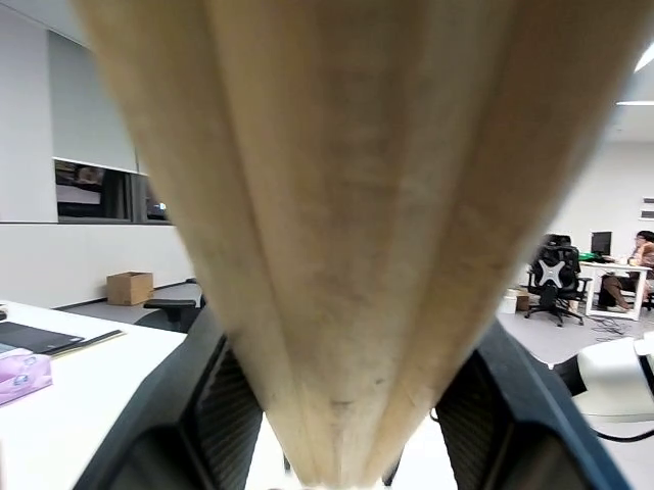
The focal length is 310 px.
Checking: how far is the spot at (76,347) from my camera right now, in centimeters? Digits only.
77.7
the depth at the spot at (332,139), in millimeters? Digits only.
35
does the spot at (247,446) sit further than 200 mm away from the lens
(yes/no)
No.
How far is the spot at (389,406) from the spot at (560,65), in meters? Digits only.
0.064
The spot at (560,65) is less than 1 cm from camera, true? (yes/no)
No.
